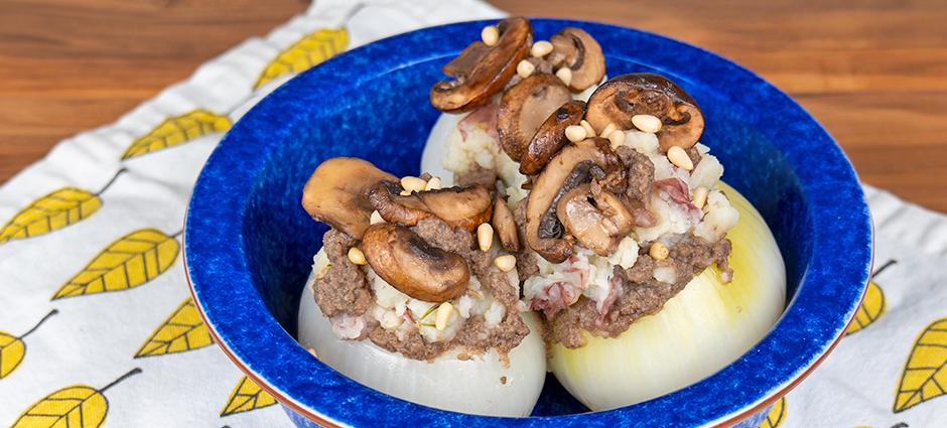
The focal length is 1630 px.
Question: does the browned mushroom cap at (433, 205) sit further than 1300 millimeters away from the lens
1. No 2. Yes
Answer: 1. No

Question: Quick one: depth of the onion half at (437, 375)?
1. 327 millimeters 2. 194 millimeters 3. 549 millimeters
Answer: 3. 549 millimeters

Question: Which is at less depth: point (886, 363) or point (437, 221)?
1. point (437, 221) 2. point (886, 363)
Answer: 1. point (437, 221)

